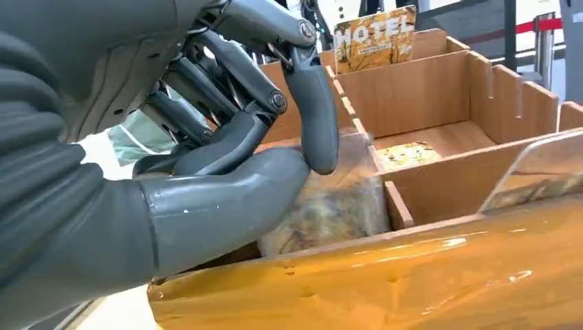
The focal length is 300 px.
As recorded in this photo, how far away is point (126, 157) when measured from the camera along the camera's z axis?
74.7 cm

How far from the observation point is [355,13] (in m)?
1.77

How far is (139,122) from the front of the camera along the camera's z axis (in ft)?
2.56

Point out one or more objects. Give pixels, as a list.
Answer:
- card [329, 202]
